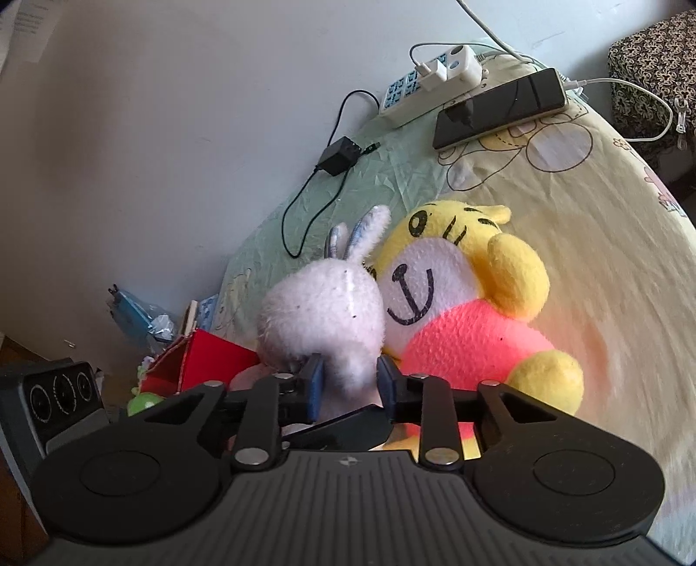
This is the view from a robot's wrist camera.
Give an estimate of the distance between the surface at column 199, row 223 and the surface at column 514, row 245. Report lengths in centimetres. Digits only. 75.2
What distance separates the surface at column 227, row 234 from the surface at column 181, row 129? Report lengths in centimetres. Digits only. 30.0
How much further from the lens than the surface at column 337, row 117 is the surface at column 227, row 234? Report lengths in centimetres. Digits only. 22.9
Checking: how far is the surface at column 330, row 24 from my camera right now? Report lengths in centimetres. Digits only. 39.5
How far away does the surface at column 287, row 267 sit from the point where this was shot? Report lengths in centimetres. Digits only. 51.7
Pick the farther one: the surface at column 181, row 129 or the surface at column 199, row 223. surface at column 199, row 223
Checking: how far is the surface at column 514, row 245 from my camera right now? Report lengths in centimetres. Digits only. 15.1
